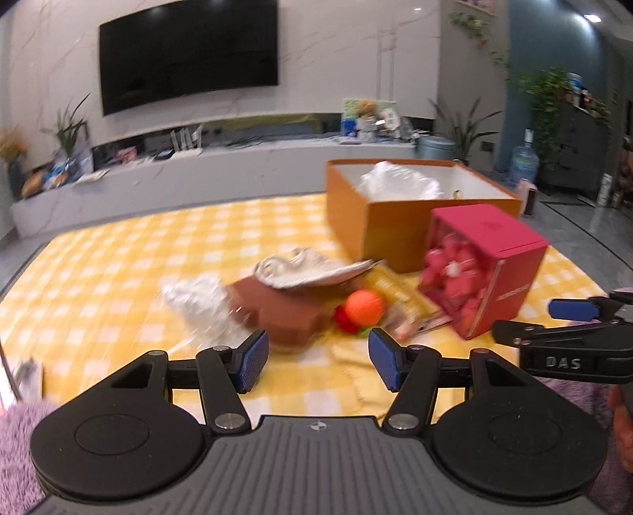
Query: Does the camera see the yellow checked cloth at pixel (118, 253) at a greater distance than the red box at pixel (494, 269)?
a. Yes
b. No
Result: a
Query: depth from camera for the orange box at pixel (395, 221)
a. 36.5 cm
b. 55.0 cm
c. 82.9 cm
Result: a
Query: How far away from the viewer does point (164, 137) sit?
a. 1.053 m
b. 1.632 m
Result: b
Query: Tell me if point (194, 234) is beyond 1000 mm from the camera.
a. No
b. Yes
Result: a
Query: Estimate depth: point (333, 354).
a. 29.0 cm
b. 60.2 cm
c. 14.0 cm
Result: a
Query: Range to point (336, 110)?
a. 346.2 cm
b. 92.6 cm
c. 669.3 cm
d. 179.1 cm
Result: d
